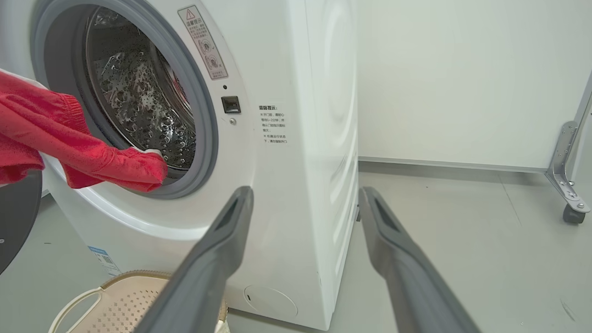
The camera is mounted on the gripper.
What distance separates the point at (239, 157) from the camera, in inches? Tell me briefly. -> In this image, the depth of the point at (239, 157) is roughly 14.2in.
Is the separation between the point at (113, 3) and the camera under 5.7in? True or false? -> false
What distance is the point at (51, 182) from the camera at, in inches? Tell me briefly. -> The point at (51, 182) is at a depth of 20.4in.
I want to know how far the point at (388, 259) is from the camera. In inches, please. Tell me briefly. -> The camera is separated from the point at (388, 259) by 3.1in.
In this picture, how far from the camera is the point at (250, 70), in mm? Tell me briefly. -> In this image, the depth of the point at (250, 70) is roughly 286mm.
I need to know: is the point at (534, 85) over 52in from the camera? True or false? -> false
